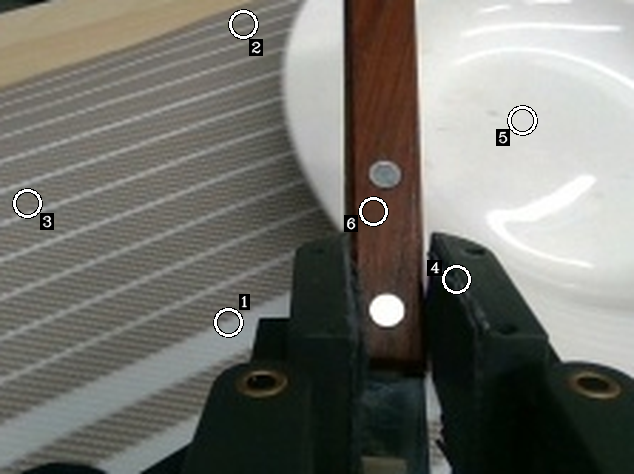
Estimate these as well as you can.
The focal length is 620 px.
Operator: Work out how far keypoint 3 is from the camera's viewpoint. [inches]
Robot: Its depth is about 8.1 inches.
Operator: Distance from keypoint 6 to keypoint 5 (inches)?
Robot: Best guess: 6.3 inches.
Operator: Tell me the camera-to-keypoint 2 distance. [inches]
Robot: Depth: 10.8 inches.
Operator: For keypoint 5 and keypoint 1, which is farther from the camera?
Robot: The more distant is keypoint 5.
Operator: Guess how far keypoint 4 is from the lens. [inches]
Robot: I'd say 3.5 inches.
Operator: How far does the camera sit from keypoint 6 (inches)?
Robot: Looks like 3.9 inches.
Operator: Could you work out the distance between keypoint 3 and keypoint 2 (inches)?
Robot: My estimate is 4.9 inches.
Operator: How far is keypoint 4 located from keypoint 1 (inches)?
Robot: Close to 4.5 inches.
